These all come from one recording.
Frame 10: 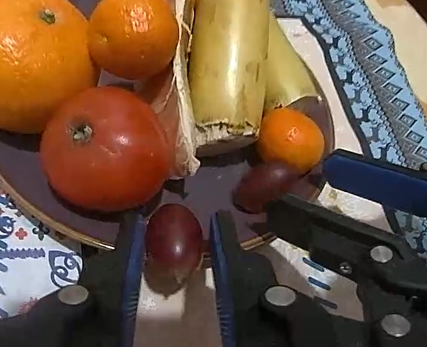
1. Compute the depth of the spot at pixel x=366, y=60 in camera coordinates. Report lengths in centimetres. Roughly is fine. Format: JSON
{"result_cm": 27}
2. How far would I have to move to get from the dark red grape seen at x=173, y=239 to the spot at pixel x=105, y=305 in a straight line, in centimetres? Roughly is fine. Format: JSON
{"result_cm": 4}
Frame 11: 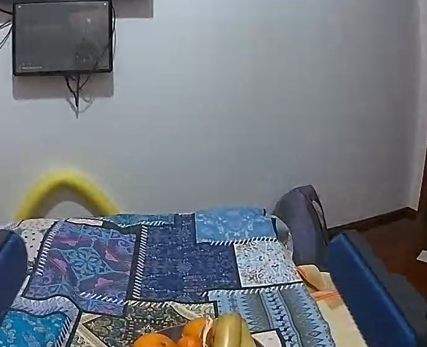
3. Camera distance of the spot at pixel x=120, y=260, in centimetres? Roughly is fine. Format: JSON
{"result_cm": 77}
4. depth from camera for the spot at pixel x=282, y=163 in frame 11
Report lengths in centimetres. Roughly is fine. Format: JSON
{"result_cm": 186}
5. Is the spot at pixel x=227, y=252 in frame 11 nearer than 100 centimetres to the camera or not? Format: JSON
{"result": true}
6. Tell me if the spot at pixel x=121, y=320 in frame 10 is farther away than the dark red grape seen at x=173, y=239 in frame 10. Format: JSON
{"result": false}
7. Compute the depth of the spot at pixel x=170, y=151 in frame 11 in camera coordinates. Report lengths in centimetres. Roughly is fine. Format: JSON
{"result_cm": 164}
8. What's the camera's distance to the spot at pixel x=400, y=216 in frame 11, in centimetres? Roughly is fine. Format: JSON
{"result_cm": 233}
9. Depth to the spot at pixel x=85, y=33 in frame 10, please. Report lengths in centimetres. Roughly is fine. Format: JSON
{"result_cm": 15}
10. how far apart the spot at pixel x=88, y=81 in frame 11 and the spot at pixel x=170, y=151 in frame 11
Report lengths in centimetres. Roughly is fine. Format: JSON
{"result_cm": 46}
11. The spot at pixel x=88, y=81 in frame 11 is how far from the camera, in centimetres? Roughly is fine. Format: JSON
{"result_cm": 144}
